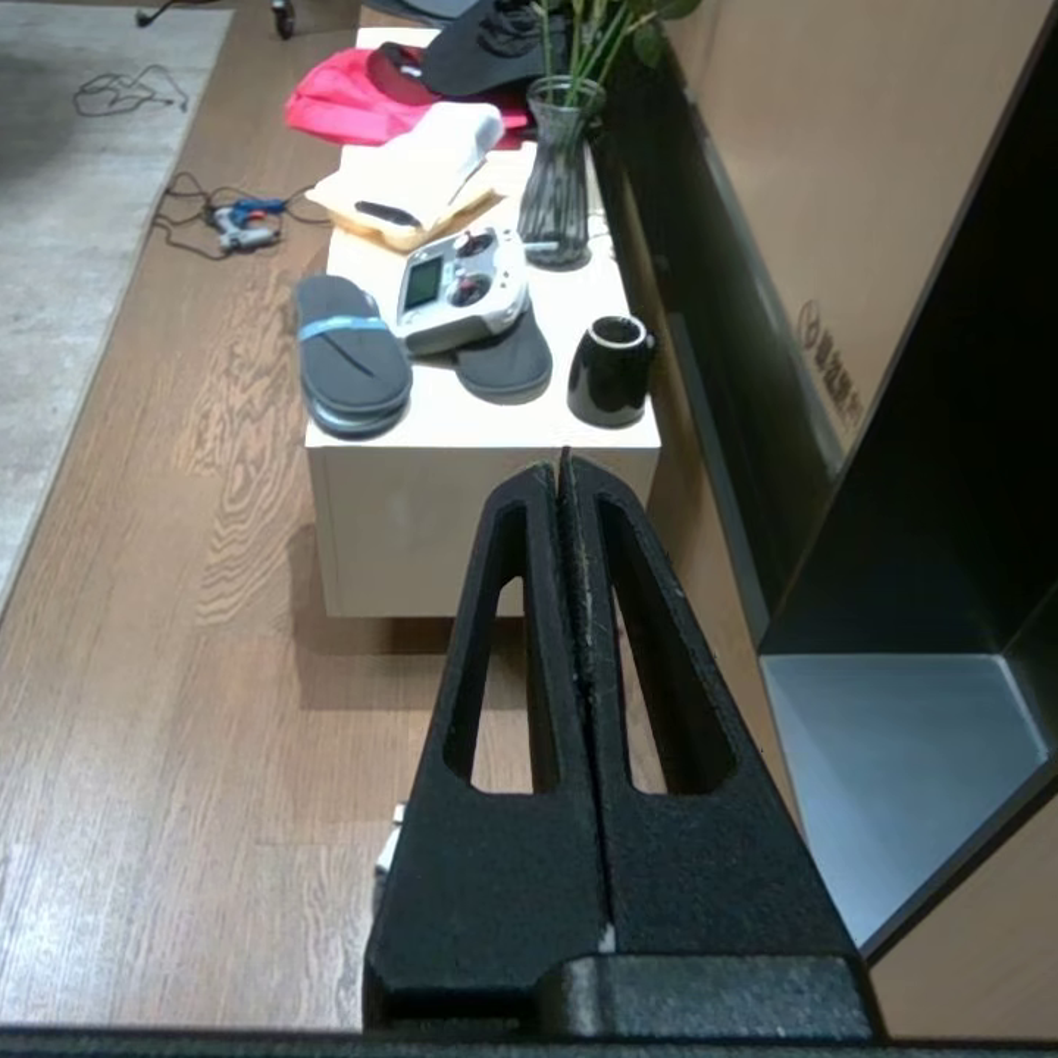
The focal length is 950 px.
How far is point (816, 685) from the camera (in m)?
0.841
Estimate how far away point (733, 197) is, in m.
0.979
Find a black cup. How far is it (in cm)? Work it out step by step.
Pixel: (613, 362)
Opposite edges: (601, 425), (620, 316)
Span in the image = sqrt((620 - 601)^2 + (425 - 316)^2) = 111 px
Real span ≈ 11.7 cm
Distance = focal length * real span / span in the image = 950 * 11.7 / 111 = 100.1 cm
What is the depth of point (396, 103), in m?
1.500
